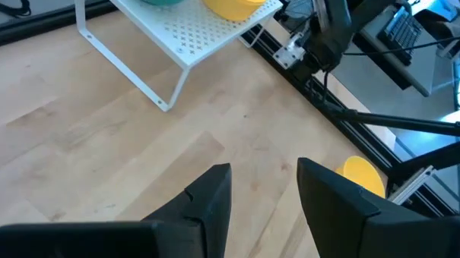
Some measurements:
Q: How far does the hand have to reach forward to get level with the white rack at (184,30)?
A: 28.0 centimeters.
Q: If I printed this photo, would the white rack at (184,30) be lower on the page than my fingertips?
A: No.
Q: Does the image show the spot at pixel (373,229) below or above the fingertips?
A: Below.
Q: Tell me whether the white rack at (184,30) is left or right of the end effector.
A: Left.
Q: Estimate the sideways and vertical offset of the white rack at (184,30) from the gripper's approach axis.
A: Left by 9.0 centimeters and up by 6.1 centimeters.
